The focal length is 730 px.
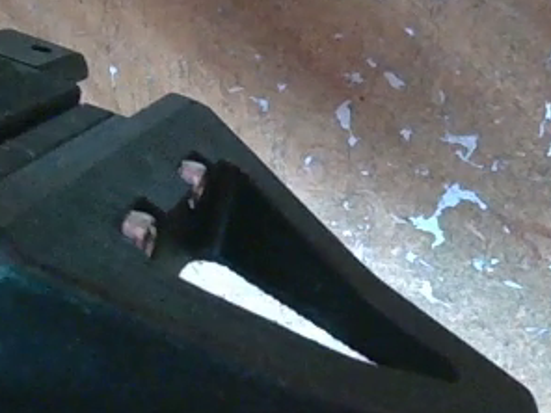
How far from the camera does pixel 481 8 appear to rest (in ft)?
0.847

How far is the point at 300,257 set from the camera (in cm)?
11.7

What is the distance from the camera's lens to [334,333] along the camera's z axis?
11.7 cm

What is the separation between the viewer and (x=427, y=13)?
0.264 metres

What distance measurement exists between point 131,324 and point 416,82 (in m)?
0.210

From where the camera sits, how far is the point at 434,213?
26.8cm

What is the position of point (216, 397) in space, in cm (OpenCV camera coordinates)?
(-0.6, 2.1, 8.2)

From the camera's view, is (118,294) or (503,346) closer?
(118,294)

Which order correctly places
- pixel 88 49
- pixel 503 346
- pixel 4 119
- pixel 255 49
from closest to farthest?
pixel 4 119 → pixel 503 346 → pixel 255 49 → pixel 88 49

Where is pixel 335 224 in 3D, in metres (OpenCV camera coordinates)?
(0.024, 0.007, 0.280)

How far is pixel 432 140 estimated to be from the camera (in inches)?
10.49

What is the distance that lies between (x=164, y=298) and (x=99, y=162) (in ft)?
0.077

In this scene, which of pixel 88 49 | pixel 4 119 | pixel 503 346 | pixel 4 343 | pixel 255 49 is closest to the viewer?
pixel 4 343

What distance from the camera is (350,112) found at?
275 millimetres

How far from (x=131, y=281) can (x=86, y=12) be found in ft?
0.813

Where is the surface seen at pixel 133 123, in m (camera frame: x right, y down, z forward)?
(-0.021, -0.012, 0.112)

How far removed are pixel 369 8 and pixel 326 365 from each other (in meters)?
0.206

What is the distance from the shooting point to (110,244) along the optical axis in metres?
0.083

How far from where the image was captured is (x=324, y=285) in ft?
0.379

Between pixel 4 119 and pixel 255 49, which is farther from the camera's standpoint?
pixel 255 49

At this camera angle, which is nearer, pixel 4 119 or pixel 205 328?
pixel 205 328

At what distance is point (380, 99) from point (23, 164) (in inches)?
7.77
